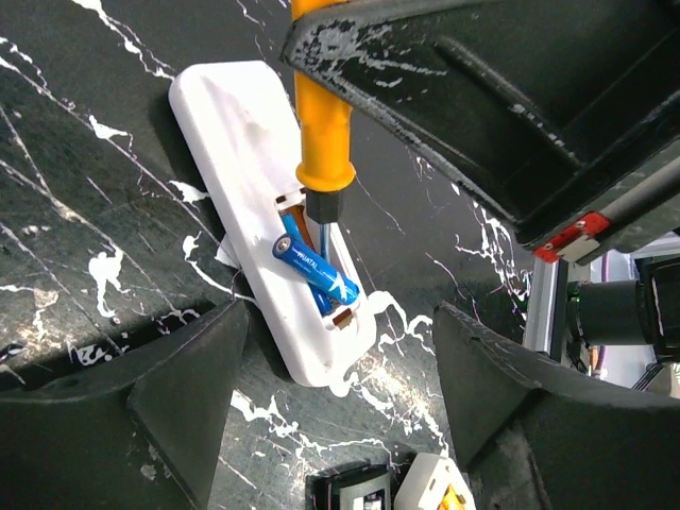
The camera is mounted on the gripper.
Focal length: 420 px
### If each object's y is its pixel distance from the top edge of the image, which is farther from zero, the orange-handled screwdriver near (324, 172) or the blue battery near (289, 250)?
the blue battery

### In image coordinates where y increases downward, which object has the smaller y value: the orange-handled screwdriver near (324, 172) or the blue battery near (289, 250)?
the orange-handled screwdriver

